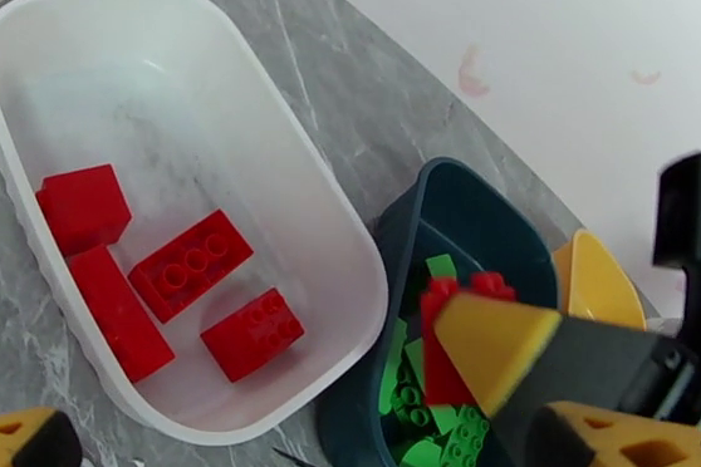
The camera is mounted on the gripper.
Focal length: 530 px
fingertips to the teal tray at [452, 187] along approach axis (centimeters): 28.9
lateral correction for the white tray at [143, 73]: left
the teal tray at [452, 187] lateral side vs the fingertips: right
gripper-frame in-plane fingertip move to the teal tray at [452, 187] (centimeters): right by 11.0 / down by 10.0
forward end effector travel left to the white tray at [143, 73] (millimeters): 273
